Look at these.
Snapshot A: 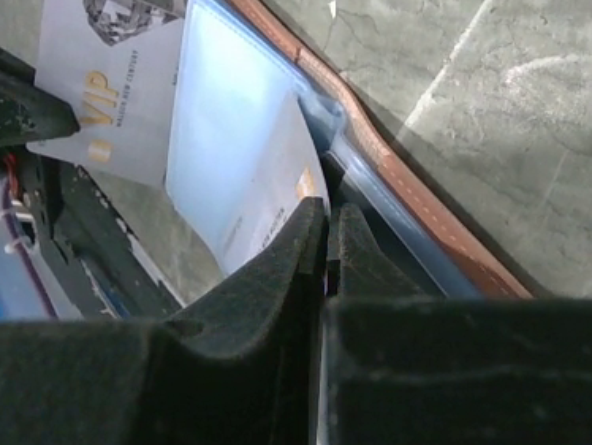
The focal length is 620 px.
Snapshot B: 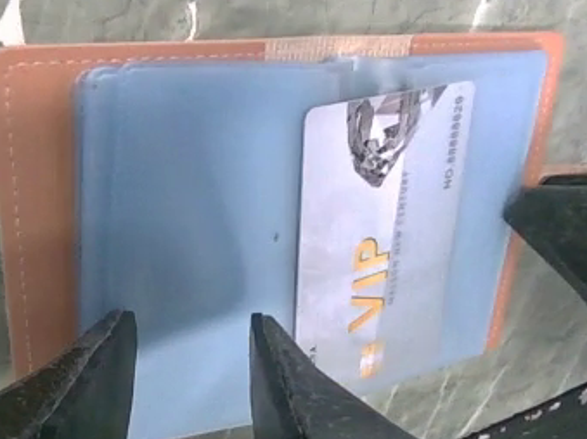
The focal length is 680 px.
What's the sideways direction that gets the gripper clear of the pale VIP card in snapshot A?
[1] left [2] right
[2]
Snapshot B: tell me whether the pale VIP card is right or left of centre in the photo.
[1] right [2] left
[1]
